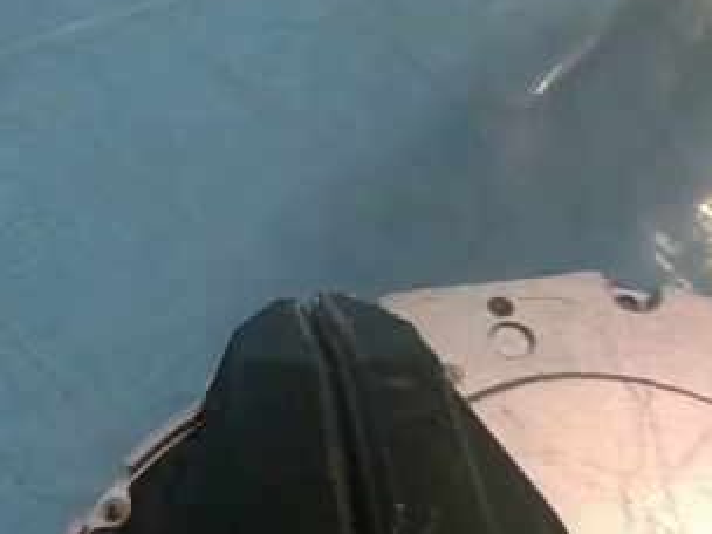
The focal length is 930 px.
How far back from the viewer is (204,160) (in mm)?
176

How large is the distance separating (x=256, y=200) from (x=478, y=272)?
1.67 inches

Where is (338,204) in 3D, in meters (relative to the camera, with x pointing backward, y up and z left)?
(-0.175, 0.012, 0.004)

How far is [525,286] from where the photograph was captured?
0.452 ft

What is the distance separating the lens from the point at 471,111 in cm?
19.7

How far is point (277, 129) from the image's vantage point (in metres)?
0.185

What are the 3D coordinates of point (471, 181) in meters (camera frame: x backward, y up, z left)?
(-0.185, 0.017, -0.022)

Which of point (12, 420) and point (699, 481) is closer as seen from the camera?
point (699, 481)

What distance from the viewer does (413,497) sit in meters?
0.068

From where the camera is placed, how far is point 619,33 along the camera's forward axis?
0.725ft

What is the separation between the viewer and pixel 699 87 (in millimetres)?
213

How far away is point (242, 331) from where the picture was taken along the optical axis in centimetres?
9.0

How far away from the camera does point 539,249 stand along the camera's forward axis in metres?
0.177

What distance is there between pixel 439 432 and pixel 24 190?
116mm

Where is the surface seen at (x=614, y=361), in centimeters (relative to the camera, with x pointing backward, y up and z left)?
(-12.4, -1.2, -3.3)

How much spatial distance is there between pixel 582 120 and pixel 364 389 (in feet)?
0.450

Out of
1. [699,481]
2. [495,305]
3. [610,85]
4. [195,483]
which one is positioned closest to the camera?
[195,483]

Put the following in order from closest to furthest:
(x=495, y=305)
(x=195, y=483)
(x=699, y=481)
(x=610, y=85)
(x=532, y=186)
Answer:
(x=195, y=483)
(x=699, y=481)
(x=495, y=305)
(x=532, y=186)
(x=610, y=85)

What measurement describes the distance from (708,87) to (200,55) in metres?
0.111

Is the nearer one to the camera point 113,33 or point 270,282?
point 270,282
